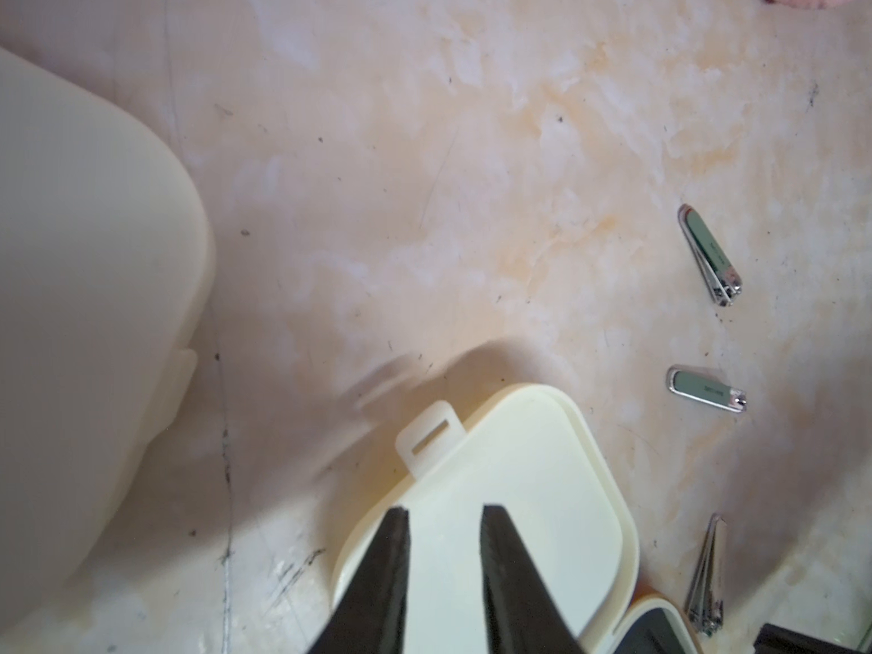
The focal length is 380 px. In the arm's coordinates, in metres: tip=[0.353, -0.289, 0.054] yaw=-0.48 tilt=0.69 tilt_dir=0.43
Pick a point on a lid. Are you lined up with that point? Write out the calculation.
Lid: at (522, 458)
Where the gripper would land if it went straight down: (392, 479)
Offset right in the image: about 0.052 m
Offset up in the image: about 0.000 m
Image right, in the arm's axes = (cos(yaw), sin(yaw)) = (cos(-0.48), sin(-0.48)) = (0.887, -0.462)
Image up, in the arm's axes = (-sin(yaw), cos(yaw)) = (0.462, 0.887)
Move = offset right * image right + offset up * image up = 0.052 * (0.887, -0.462) + 0.000 * (0.462, 0.887) = (0.046, -0.024) m
Target = tip + move = (0.353, -0.289) + (0.046, -0.024) = (0.399, -0.313) m
Distance to move = sqrt(0.046^2 + (-0.024)^2) = 0.052 m
Lined up (within 0.02 m)? 0.052 >= 0.02, so no
